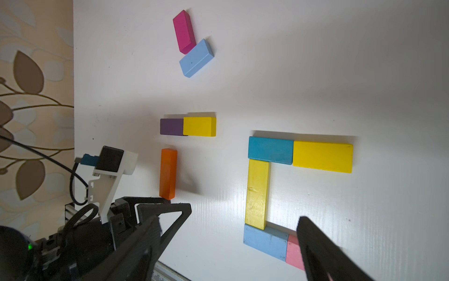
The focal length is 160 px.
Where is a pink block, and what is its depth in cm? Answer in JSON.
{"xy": [181, 20], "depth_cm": 27.7}
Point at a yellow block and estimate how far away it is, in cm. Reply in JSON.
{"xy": [315, 155], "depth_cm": 18.6}
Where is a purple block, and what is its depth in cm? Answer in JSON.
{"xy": [172, 126], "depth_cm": 29.2}
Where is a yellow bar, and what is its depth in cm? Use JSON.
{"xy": [198, 126], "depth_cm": 26.3}
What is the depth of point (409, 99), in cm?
16.0
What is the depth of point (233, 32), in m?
0.246
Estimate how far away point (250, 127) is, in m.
0.234
